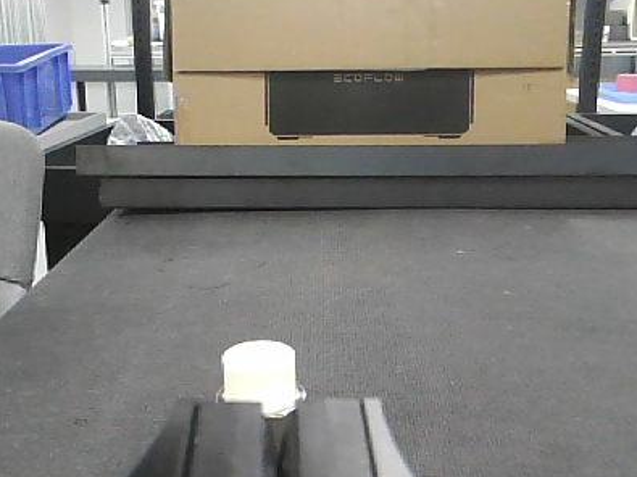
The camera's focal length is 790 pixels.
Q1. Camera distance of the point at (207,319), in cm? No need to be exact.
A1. 62 centimetres

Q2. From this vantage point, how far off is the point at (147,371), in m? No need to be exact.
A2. 0.54 metres

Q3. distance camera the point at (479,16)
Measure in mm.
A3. 873 millimetres

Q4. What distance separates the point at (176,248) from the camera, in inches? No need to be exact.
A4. 32 inches

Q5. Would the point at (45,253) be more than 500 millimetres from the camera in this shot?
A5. Yes

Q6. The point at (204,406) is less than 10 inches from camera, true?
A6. Yes

